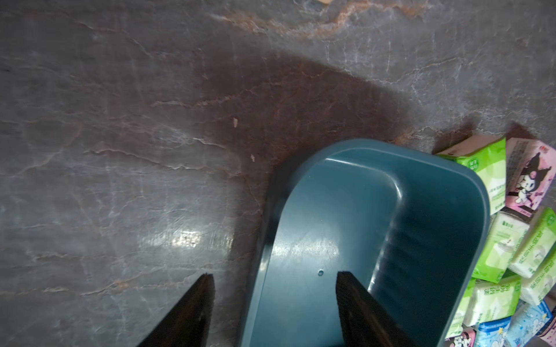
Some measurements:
> How much more forward travel do the fingers need to be level with the green packet at (479, 152) (cm)? Number only.
10
> In tool terms, how much left/right and up/down until the tool tip points at the green packet at (479, 152) (cm)? Number only. Positive means right and down.
(+18, -2)
